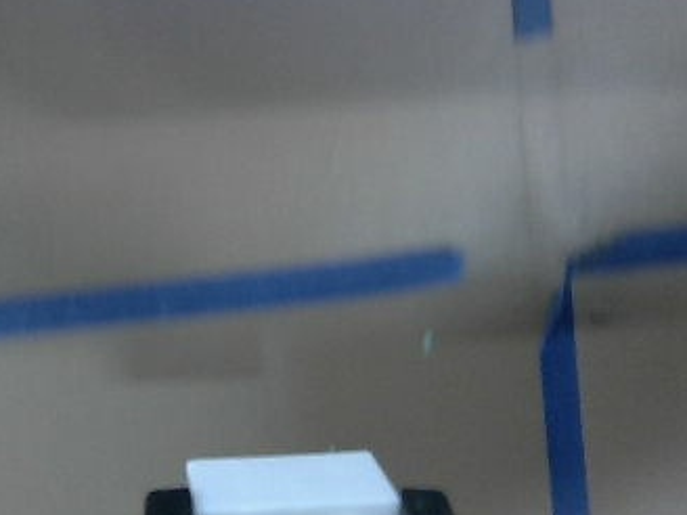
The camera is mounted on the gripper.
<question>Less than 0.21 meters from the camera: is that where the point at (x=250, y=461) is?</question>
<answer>yes</answer>
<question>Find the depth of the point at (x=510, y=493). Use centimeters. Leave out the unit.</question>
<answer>27.3</answer>
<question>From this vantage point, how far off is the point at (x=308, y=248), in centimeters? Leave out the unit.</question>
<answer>25.5</answer>
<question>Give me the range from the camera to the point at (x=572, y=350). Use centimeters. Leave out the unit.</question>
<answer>26.9</answer>
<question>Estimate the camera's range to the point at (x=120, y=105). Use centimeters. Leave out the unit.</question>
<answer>24.1</answer>
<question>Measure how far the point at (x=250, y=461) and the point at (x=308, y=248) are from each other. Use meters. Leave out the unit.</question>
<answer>0.099</answer>
